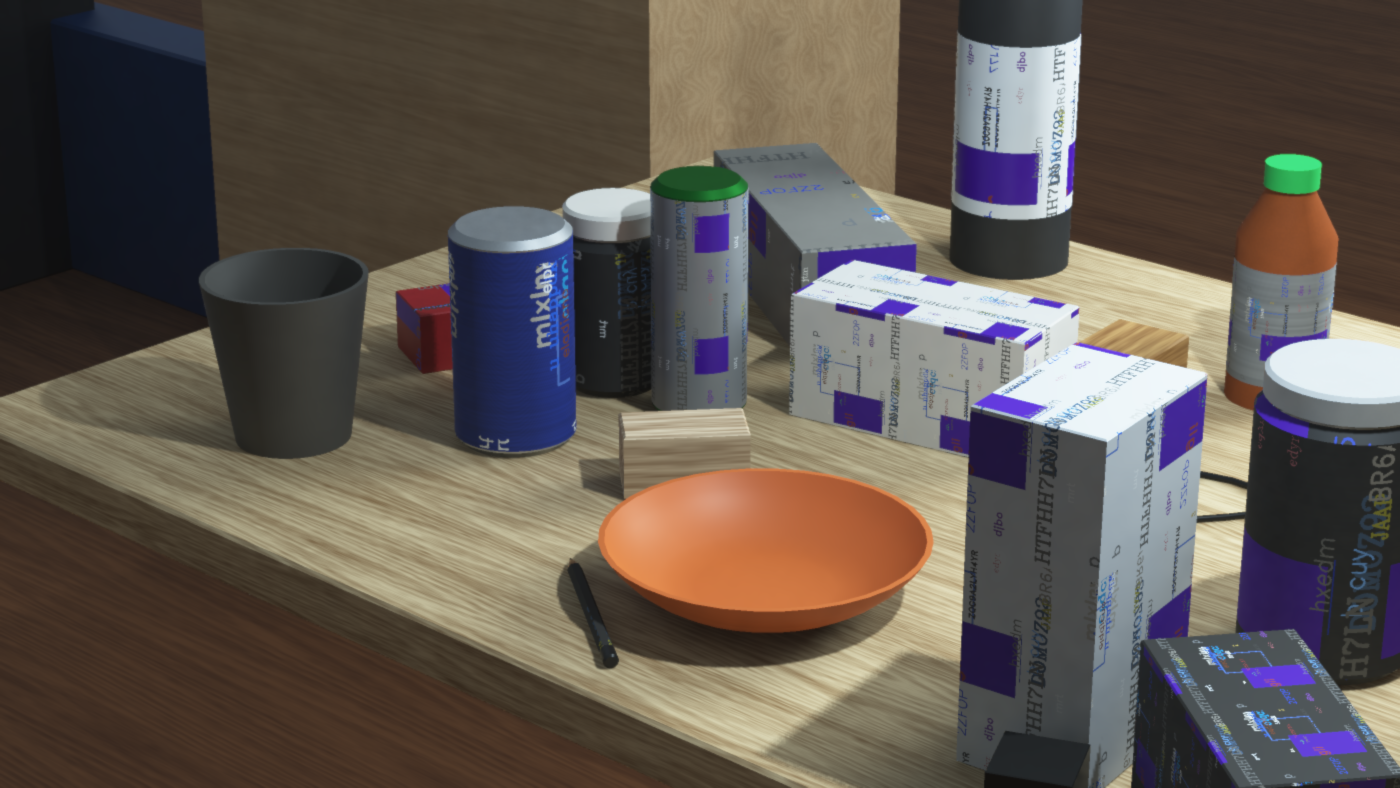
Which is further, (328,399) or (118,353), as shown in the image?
(118,353)

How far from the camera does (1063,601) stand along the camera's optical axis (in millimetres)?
1119

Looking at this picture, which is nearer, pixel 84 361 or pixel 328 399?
pixel 328 399

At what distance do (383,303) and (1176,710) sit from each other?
0.74 m

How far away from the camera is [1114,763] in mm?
1160

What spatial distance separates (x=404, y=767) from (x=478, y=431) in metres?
0.96

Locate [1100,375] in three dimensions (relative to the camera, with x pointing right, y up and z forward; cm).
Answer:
(16.6, 0.8, 114.5)

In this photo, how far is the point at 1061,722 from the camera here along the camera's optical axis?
113.8cm

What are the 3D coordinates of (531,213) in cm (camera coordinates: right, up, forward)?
(-9.0, 9.6, 147.5)

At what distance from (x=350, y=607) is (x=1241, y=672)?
451mm

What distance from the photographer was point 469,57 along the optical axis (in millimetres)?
2458

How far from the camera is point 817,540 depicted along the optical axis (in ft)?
4.47

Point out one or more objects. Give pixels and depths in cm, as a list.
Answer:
- jar (611, 291): 152.6 cm
- bottle (1279, 274): 150.5 cm

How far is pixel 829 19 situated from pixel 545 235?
1086 mm

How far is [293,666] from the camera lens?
2547mm

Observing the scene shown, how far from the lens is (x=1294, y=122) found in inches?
163.90

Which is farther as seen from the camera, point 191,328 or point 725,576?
point 191,328

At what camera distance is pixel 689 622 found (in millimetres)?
1299
